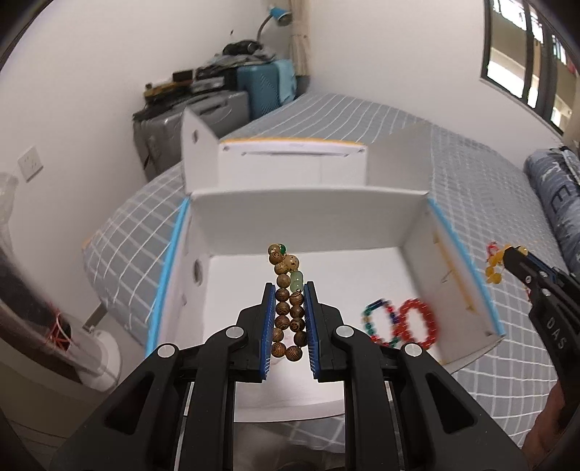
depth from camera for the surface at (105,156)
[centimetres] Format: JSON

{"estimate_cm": 57.5}

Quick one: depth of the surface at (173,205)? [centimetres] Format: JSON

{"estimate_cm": 41.0}

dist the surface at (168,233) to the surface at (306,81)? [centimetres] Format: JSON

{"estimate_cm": 123.9}

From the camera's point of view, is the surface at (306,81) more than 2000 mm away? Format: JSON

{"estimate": false}

